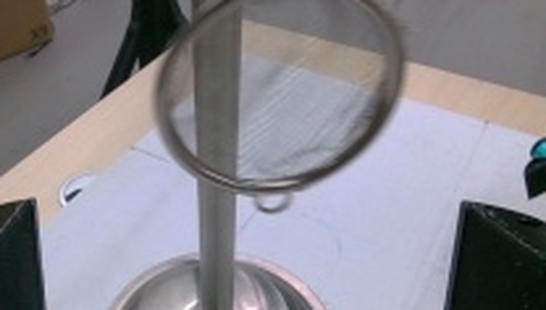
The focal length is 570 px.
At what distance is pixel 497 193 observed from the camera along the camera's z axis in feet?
1.554

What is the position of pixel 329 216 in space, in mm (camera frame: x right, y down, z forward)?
(41, 47, 439)

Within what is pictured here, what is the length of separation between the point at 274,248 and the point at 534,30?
1.912 metres

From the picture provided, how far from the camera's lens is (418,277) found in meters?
0.400

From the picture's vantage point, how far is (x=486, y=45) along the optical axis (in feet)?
6.429

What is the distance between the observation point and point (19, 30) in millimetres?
1733

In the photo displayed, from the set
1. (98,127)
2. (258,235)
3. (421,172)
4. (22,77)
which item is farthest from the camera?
(22,77)

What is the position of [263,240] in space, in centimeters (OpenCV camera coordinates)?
(-0.7, 6.2, 41.4)

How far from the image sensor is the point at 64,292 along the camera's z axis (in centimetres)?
36.1

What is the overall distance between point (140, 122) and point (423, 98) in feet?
0.922

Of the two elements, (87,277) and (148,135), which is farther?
(148,135)

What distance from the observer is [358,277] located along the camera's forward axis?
0.396m

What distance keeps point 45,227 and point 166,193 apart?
0.318 ft

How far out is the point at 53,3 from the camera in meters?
1.984

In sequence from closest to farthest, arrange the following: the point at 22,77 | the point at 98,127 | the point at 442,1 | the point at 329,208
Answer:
the point at 329,208 < the point at 98,127 < the point at 22,77 < the point at 442,1

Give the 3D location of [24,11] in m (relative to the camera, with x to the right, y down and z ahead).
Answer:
(-0.770, -0.447, 1.723)

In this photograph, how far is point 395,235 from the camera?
430mm

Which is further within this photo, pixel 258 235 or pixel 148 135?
pixel 148 135

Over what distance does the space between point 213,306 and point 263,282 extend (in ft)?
0.217

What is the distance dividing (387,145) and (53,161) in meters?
0.291

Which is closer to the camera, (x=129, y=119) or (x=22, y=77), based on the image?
(x=129, y=119)

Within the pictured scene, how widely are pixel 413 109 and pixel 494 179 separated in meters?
0.107

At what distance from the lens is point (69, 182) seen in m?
0.461
